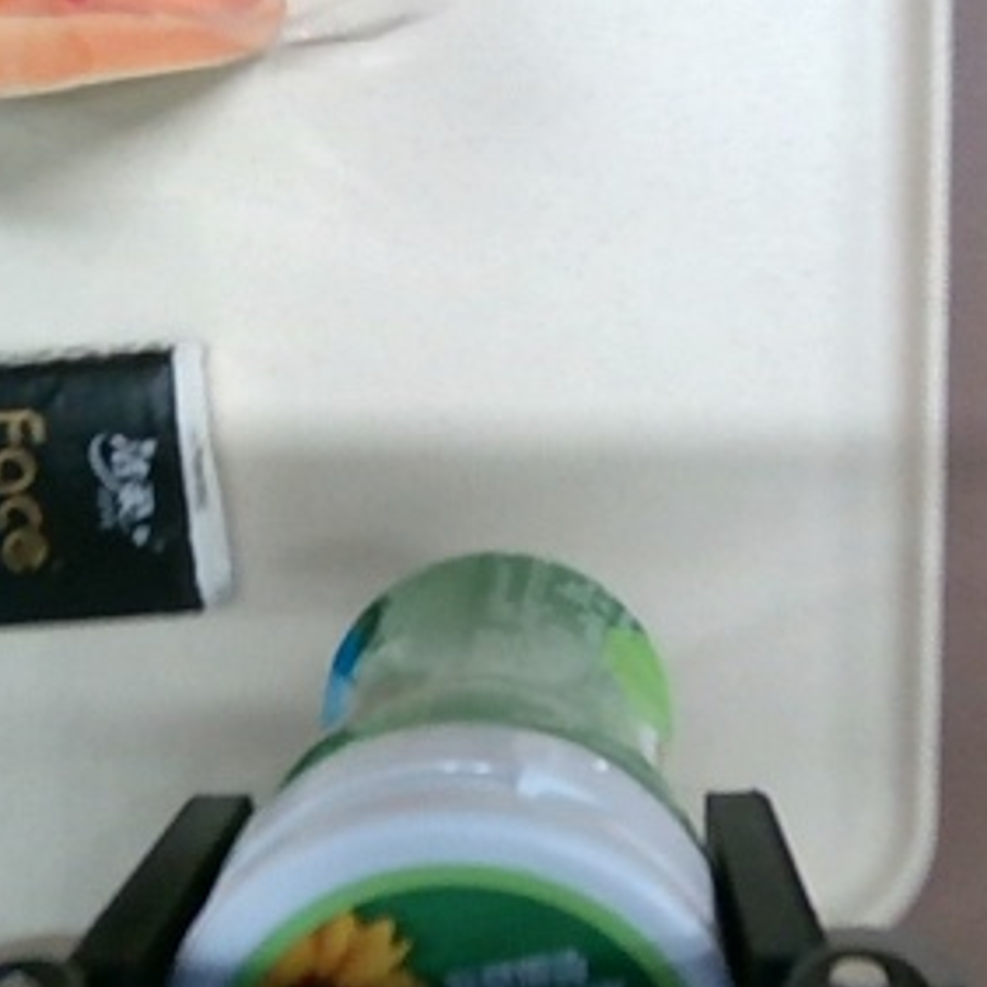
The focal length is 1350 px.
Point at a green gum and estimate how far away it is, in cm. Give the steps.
Location: (456, 943)
Edge pixels: (215, 885), (712, 885)
Span in the image = 712 - 215 = 497 px
Actual span: about 4.5 cm
Distance = focal length * actual span / span in the image = 1350 * 4.5 / 497 = 12.2 cm
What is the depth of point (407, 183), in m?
0.284
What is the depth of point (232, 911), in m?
0.118
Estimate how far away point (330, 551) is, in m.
0.296
